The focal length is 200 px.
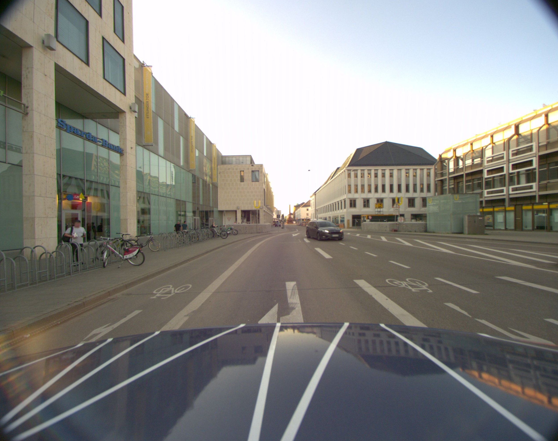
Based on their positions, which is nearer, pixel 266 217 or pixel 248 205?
pixel 248 205

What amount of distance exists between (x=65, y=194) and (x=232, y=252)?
11811 millimetres

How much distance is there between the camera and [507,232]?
22361mm

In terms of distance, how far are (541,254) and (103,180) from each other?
26287 mm

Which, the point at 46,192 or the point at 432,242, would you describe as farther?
the point at 432,242

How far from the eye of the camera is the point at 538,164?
69.0 feet

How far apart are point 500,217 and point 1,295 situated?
130 feet

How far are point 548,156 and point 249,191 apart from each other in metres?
41.0

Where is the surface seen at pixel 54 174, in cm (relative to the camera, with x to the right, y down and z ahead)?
(-1041, -214, 933)

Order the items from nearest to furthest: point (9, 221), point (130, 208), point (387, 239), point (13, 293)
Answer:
point (13, 293) → point (9, 221) → point (130, 208) → point (387, 239)

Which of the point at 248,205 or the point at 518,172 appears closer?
the point at 518,172

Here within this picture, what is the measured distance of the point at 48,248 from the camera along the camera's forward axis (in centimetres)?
902

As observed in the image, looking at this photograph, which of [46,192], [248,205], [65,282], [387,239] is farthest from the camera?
[248,205]

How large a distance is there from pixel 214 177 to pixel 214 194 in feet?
11.3

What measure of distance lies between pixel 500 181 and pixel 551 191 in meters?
5.92

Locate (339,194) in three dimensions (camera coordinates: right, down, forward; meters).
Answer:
(14.76, -6.27, 49.84)

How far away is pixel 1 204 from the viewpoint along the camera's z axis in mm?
9915

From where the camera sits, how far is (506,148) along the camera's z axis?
23.3m

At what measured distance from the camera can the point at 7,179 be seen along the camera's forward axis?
33.4 feet

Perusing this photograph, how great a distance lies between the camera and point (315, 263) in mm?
7543

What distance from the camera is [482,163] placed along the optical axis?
27.1 metres

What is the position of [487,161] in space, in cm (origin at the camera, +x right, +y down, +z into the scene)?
(2618, -745, 2548)

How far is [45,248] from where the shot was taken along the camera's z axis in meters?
8.89
